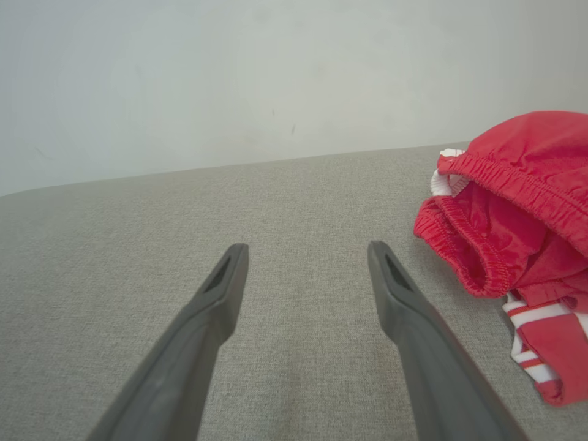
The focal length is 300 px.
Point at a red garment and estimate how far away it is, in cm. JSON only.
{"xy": [584, 203], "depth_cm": 13.5}
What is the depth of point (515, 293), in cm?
17.9
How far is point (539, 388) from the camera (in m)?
0.142
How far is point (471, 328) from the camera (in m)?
0.172
